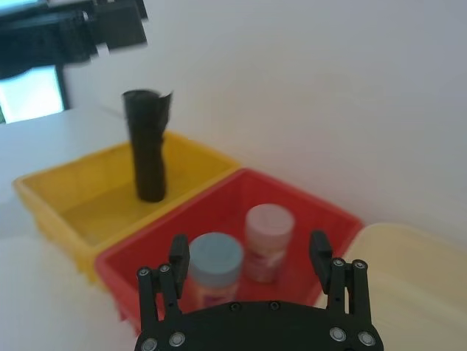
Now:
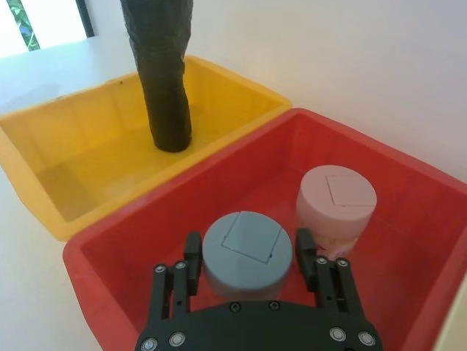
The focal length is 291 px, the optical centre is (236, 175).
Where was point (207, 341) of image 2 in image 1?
on the gripper
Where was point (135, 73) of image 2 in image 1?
[122, 144]
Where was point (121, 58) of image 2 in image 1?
[100, 128]
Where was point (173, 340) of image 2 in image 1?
on the gripper
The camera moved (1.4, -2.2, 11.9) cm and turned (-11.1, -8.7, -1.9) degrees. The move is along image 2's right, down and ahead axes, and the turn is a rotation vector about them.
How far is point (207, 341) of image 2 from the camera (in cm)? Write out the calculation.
In image 1: it moves with the camera, so can't triangulate
Depth ≈ 9.8 cm
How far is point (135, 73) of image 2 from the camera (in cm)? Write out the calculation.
In image 1: (122, 144)
Lens distortion: small
Corrected for the turn = (122, 144) rotated by (11.1, 8.7, 1.9) degrees = (169, 85)
Parallax in x = 169 - 135 = 34 px
Pixels from centre = 169 - 236 = -67 px
Depth = (focal length × move right - pixels from centre × move ahead) / parallax = (291 × 1.4 - (-67) × 11.9) / 34 = (407.4 - (-797.3)) / 34 = 1204.7 / 34 = 35.4 cm
